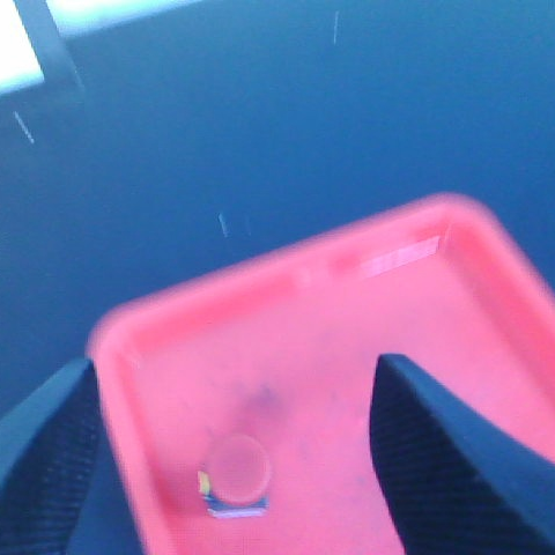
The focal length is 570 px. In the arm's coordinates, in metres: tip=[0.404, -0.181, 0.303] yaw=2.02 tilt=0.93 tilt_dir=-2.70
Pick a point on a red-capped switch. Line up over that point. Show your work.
Red-capped switch: at (237, 474)
Where the gripper would land: (222, 536)
Gap right in the image ≈ 0.008 m
Gap up in the image ≈ 0.025 m
Image right, in the arm's axes = (cos(yaw), sin(yaw)) = (cos(2.02), sin(2.02)) = (-0.434, 0.901)
Image up, in the arm's axes = (-sin(yaw), cos(yaw)) = (-0.901, -0.434)
Move = gap right · image right + gap up · image up = 0.008 · (-0.434, 0.901) + 0.025 · (-0.901, -0.434) = (-0.026, -0.004) m
Goal = tip + move = (0.404, -0.181) + (-0.026, -0.004) = (0.378, -0.185) m
Distance to move = √((-0.026)² + (-0.004)²) = 0.026 m
Lined up already (within 0.02 m)? 0.026 ≥ 0.02, so no
